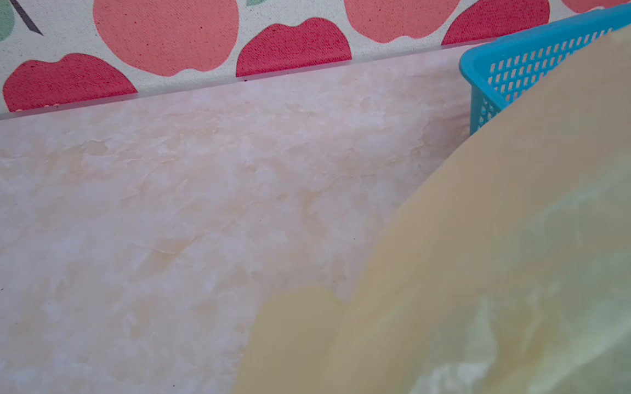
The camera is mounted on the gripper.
[request] What distance separates the point at [24, 35] from the camera?
[reply] 19.2 inches
[request] Determine whether the point at [21, 12] is located at a distance greater than 13 inches from the camera.
[reply] yes
[request] In terms of depth, which comes first from the camera: the point at [69, 55] or the point at [438, 16]?
[reply] the point at [69, 55]
[request] The point at [171, 309] and the point at [237, 90]: which one is nearer to the camera?
[reply] the point at [171, 309]
[request] Estimate the distance from the camera to the point at [271, 2].
[reply] 20.8 inches
